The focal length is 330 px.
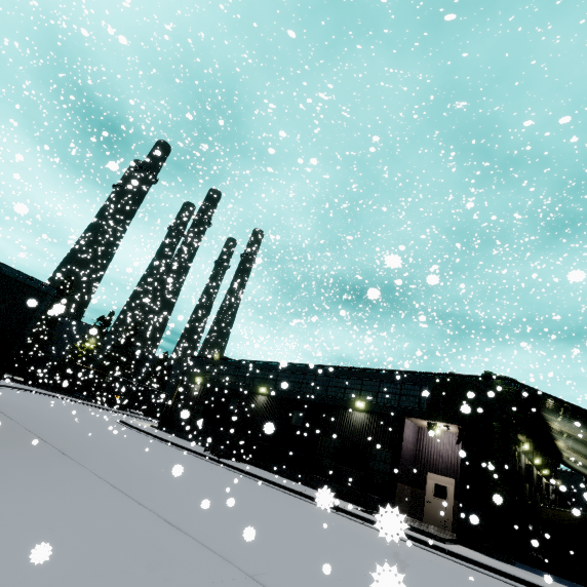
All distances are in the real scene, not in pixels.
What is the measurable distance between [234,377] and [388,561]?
22.7 meters

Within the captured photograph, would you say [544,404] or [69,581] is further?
[544,404]

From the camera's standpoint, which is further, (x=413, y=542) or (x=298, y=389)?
(x=298, y=389)

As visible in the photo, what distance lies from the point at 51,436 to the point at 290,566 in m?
11.2

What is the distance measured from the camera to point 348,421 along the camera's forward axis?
20.7m

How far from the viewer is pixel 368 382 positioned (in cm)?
2141

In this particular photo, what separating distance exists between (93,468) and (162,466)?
20.2 feet

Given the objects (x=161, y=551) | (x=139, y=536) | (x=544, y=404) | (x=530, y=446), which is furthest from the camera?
(x=530, y=446)

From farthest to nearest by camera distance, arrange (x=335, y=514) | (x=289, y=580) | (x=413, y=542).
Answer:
(x=335, y=514)
(x=413, y=542)
(x=289, y=580)

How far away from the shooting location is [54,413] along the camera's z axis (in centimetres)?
2164

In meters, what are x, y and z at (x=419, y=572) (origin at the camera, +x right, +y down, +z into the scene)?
(3.41, 7.63, 8.61)

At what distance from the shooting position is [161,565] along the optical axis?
3939 millimetres

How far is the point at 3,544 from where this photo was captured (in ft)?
11.1

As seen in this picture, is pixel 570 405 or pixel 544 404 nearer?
pixel 570 405

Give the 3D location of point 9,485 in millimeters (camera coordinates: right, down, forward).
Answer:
(-4522, 3105, 5133)

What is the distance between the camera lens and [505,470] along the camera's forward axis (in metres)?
14.5

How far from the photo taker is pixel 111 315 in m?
62.7

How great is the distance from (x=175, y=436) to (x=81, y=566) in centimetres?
3037

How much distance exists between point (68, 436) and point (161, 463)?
4.02 m

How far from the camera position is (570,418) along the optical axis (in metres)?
15.9

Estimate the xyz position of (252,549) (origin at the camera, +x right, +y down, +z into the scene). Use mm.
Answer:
(-819, 5228, 6449)

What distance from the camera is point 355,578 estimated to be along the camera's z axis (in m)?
6.55

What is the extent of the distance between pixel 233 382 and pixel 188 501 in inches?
836
